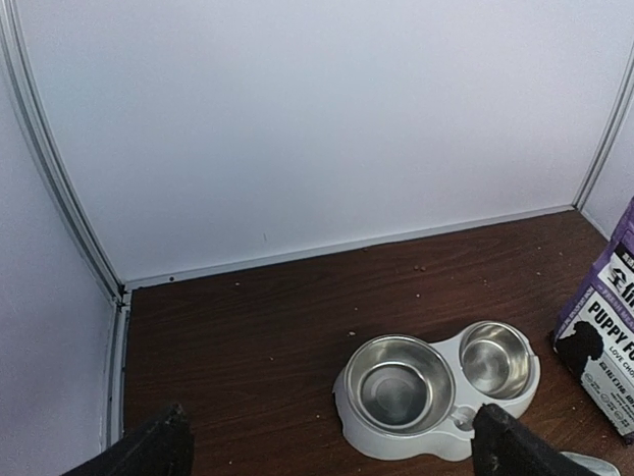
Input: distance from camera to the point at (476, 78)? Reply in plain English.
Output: From the lens, the point at (476, 78) is about 504 mm away.
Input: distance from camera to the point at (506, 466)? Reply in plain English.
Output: From the lens, the point at (506, 466) is about 66 mm away.
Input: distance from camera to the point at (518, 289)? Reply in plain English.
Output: From the lens, the point at (518, 289) is about 563 mm away.
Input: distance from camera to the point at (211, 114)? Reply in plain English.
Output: From the lens, the point at (211, 114) is about 451 mm away.
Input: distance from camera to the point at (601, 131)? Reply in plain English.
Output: From the lens, the point at (601, 131) is about 651 mm away.
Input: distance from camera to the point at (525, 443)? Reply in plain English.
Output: From the lens, the point at (525, 443) is about 61 mm away.
